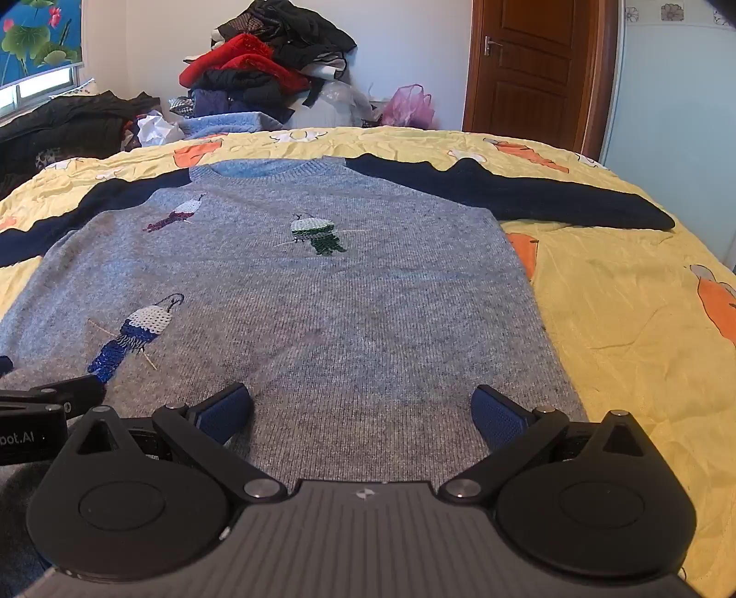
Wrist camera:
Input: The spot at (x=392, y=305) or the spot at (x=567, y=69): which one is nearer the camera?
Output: spot at (x=392, y=305)
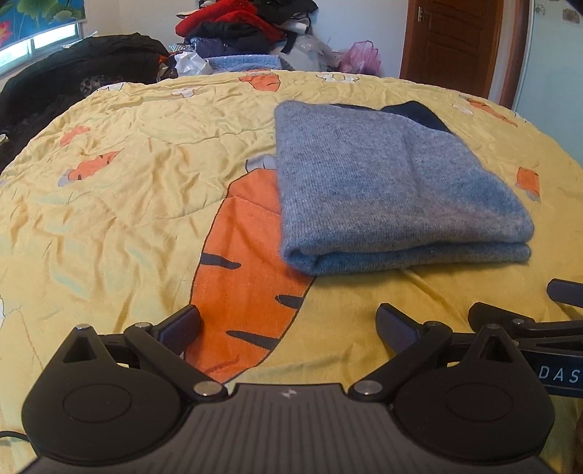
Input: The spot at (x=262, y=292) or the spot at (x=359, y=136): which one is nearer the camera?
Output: spot at (x=262, y=292)
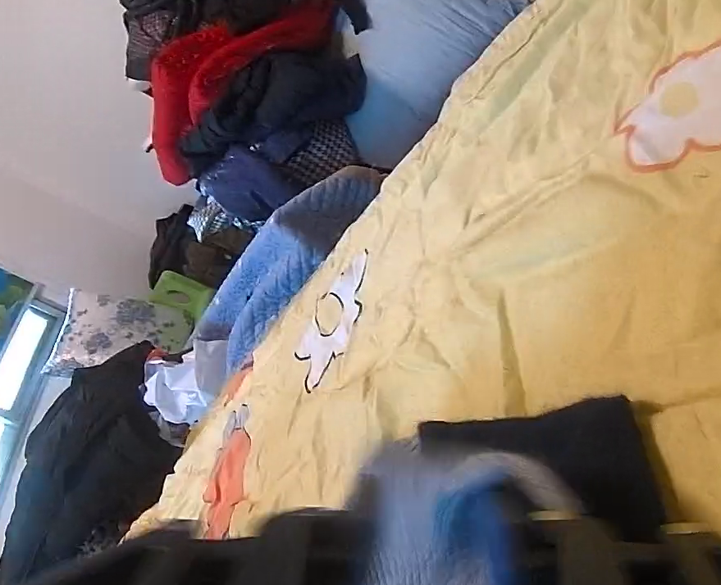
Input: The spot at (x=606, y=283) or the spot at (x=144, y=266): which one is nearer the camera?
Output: spot at (x=606, y=283)
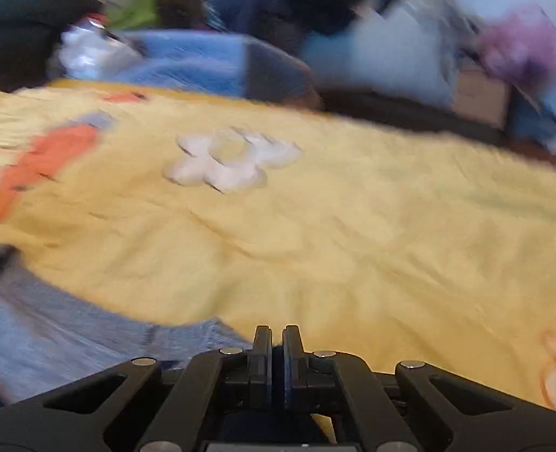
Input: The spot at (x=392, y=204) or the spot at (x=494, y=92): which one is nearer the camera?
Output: spot at (x=392, y=204)
